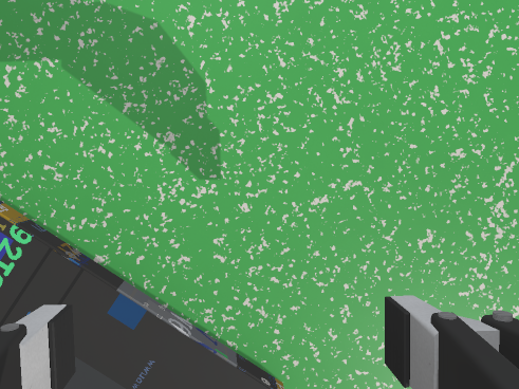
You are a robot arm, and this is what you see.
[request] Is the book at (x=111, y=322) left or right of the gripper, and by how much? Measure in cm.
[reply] 6 cm left
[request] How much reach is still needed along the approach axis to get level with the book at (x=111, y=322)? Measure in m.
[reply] Approx. 0.06 m
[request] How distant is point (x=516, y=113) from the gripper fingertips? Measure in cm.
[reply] Approx. 19 cm
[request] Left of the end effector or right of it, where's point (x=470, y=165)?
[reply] Right
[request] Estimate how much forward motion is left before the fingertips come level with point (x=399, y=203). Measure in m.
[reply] Approx. 0.08 m
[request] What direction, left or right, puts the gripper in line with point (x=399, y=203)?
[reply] Right
